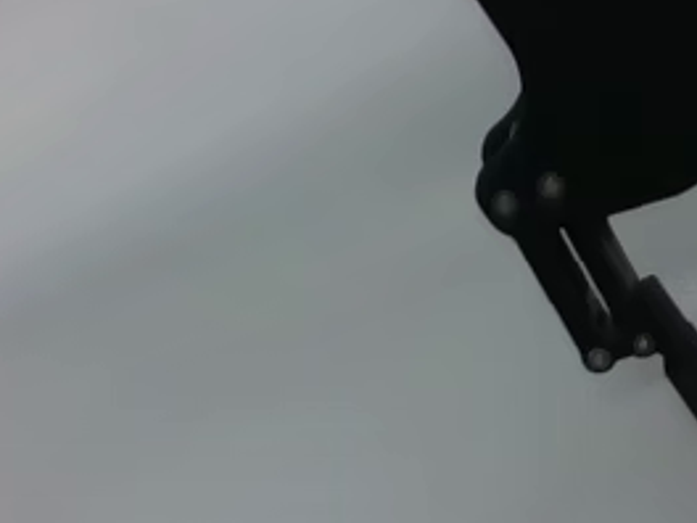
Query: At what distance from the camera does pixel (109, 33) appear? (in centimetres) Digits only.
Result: 63
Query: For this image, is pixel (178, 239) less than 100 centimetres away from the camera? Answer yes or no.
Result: Yes.
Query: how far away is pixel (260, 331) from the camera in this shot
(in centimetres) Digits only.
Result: 47
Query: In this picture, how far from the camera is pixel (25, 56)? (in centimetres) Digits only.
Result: 64
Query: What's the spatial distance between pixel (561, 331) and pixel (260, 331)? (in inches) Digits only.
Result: 4
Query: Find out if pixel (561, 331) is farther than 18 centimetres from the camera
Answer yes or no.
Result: Yes.
